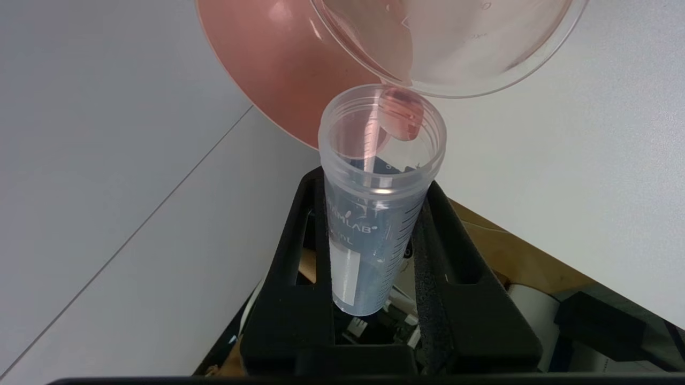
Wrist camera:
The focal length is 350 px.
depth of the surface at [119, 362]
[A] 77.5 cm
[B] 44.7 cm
[B] 44.7 cm
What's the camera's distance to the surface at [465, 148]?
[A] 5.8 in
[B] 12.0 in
[B] 12.0 in
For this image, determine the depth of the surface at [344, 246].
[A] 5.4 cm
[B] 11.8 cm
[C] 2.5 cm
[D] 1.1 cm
[B] 11.8 cm
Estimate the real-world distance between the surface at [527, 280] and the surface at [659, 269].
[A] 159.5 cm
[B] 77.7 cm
[A] 159.5 cm
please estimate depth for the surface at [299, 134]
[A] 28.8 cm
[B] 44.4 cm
[A] 28.8 cm
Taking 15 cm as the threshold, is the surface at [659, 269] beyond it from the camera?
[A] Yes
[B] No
[A] Yes
